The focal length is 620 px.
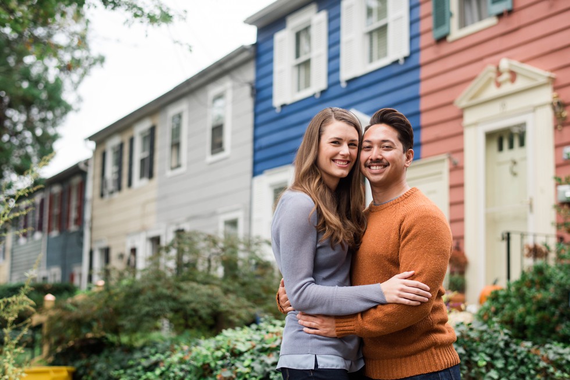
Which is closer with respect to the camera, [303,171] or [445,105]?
[303,171]

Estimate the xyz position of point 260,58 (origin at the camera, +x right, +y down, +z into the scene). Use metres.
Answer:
(-0.51, -2.79, 13.06)

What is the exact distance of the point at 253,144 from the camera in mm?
12953

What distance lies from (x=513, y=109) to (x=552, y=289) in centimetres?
281

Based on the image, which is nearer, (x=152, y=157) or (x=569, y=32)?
(x=569, y=32)

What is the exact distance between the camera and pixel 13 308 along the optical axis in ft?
15.2

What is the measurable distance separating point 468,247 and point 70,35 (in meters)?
6.33

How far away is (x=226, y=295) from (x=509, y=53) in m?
4.82

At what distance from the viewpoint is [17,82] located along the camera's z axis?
51.5 ft

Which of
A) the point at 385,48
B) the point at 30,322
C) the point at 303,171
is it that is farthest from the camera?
the point at 385,48

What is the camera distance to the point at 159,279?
24.6 feet

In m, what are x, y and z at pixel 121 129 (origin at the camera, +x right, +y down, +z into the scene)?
(-4.95, -1.84, 18.73)

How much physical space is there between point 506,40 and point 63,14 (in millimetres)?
6023

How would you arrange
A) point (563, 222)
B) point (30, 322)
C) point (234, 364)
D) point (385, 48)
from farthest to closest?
point (385, 48)
point (30, 322)
point (563, 222)
point (234, 364)

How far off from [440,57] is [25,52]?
9981 millimetres

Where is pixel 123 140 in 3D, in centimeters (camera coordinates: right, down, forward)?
(-487, -148, 1866)

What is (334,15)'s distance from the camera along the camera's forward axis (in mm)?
11102

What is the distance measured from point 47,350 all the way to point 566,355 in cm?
618

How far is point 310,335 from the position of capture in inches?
98.5

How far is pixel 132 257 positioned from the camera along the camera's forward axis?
1622 centimetres

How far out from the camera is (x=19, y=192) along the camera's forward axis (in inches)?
181

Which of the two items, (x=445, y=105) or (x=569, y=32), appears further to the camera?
(x=445, y=105)

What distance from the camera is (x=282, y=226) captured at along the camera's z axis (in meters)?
2.55
